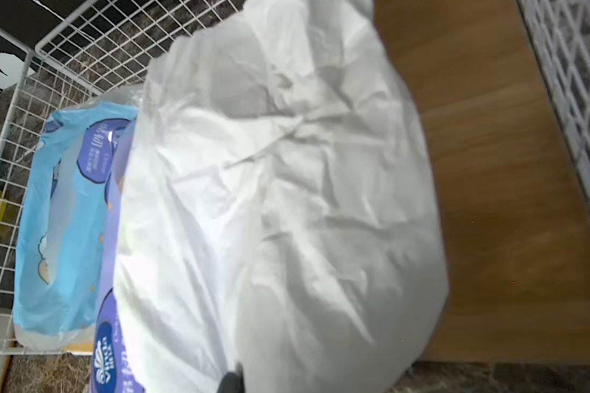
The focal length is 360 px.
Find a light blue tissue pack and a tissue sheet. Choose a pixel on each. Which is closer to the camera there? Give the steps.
Light blue tissue pack: pixel (59, 248), depth ≈ 20.6 cm
Tissue sheet: pixel (281, 271), depth ≈ 7.2 cm
Comparison: 7.2 < 20.6
Answer: tissue sheet
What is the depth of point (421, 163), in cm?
7.8
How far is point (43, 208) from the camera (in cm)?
22.2
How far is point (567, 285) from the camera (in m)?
0.114
